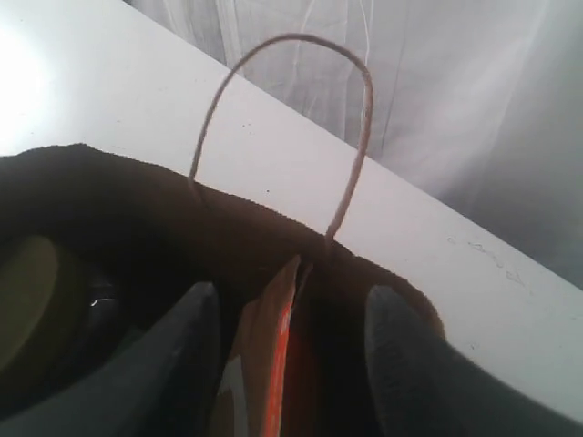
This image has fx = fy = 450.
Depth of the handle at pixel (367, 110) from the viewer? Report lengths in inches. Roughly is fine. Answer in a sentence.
Relative to the camera, the handle at pixel (367, 110) sits at a depth of 27 in.
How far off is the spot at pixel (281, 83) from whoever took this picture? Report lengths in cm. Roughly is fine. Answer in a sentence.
The spot at pixel (281, 83) has a depth from the camera of 82 cm.
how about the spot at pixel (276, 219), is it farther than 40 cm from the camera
No
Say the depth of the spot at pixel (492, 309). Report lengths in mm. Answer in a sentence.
Measured from the camera, the spot at pixel (492, 309) is 460 mm away.
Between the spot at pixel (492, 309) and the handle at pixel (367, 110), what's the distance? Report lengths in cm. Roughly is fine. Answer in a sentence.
In the real scene, the spot at pixel (492, 309) and the handle at pixel (367, 110) are separated by 34 cm, point to point.
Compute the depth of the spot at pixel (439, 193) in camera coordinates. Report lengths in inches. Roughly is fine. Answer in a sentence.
The spot at pixel (439, 193) lies at roughly 25 in from the camera.
